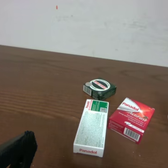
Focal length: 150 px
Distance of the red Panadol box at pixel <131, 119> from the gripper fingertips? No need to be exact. 214 mm.
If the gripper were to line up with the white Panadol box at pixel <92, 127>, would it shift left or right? Left.
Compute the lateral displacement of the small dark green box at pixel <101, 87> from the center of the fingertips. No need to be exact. Left: 9 mm.
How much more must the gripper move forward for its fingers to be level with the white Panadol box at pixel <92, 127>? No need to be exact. 144 mm.
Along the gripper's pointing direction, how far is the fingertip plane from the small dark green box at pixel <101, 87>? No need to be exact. 274 mm.
